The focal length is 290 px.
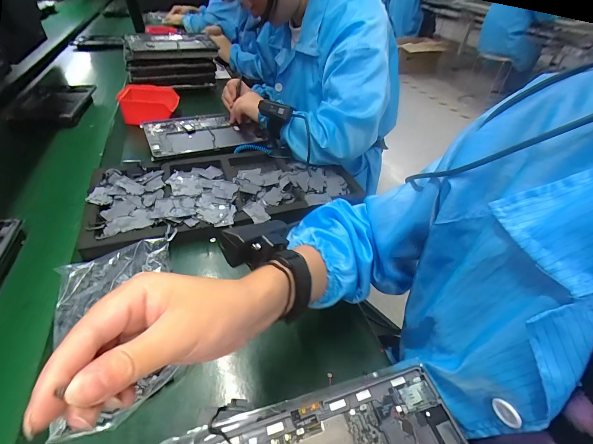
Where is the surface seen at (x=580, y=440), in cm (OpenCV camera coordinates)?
(17.0, 13.1, 17.5)

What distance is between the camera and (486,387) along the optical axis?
0.719 ft

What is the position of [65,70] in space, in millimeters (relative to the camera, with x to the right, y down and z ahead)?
(-1044, -684, 1314)

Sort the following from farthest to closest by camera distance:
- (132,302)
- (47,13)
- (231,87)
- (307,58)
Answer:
(47,13)
(231,87)
(307,58)
(132,302)

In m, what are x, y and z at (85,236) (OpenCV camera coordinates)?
(-0.314, 0.022, 0.434)

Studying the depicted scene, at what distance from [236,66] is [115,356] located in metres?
1.217

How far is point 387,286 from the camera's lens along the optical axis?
360mm

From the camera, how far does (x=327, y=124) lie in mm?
565

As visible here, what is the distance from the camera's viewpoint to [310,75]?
2.067 feet

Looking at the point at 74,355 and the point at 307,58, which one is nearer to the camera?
the point at 74,355

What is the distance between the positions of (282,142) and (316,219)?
0.365 meters

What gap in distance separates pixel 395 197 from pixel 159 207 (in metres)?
0.377

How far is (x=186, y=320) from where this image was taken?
17.1 cm

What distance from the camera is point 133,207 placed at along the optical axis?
49.0cm

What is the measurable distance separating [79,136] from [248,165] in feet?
1.833

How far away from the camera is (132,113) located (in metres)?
0.744

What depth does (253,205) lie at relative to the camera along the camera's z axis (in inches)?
20.12

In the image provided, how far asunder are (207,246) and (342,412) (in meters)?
0.321

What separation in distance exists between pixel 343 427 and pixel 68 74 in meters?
1.824

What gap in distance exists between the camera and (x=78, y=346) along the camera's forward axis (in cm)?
14.3

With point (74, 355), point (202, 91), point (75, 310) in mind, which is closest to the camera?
point (74, 355)

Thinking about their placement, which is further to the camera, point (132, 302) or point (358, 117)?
point (358, 117)

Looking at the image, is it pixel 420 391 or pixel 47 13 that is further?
pixel 47 13
